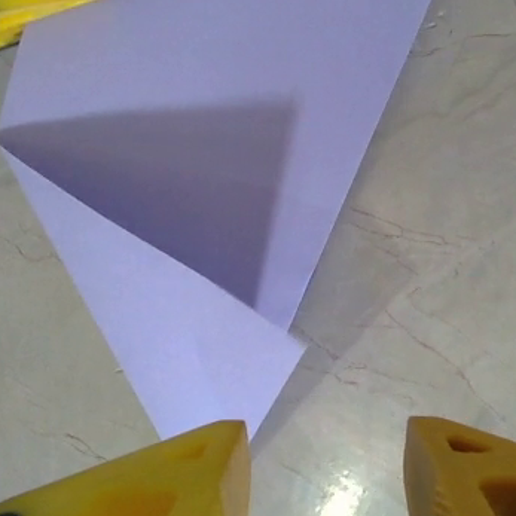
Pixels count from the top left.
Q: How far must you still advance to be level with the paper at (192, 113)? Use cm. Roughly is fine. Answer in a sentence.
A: Moving straight along its axis, the tool tip reaches the level of the paper at (192, 113) after 8 centimetres.
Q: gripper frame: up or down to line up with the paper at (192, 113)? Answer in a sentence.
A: In the gripper frame, pointing straight at the paper at (192, 113) requires the gripper to move up.
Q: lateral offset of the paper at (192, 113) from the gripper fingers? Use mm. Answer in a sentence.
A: The lateral shift required before the jaws line up with the paper at (192, 113) is 34 millimetres left.
